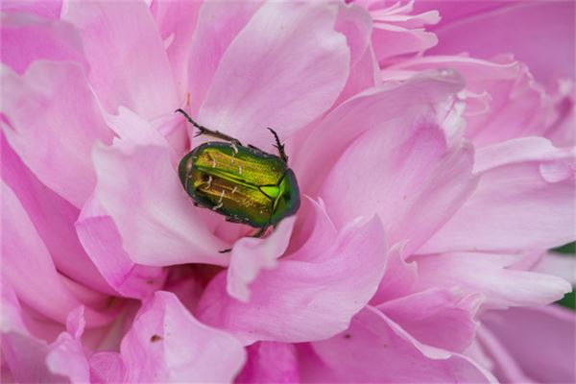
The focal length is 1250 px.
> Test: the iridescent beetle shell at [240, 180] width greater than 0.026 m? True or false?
false
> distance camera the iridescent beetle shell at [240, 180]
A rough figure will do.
~7 in
